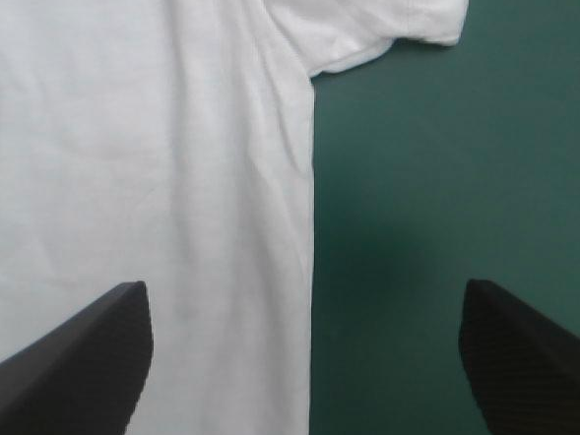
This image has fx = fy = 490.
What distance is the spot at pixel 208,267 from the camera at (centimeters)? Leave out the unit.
19.6

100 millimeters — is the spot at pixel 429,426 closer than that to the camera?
No.

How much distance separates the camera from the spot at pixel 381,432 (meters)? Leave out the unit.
0.199

